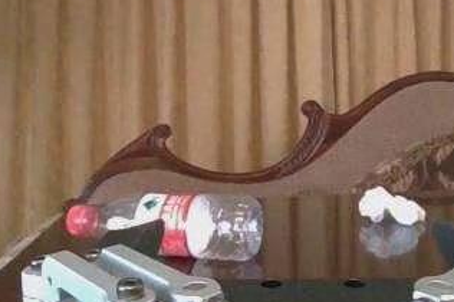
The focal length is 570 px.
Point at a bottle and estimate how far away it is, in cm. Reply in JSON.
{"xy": [206, 227], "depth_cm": 56.1}
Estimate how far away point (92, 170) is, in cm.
250.4
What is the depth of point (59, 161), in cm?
251.9
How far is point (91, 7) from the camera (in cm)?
253.4
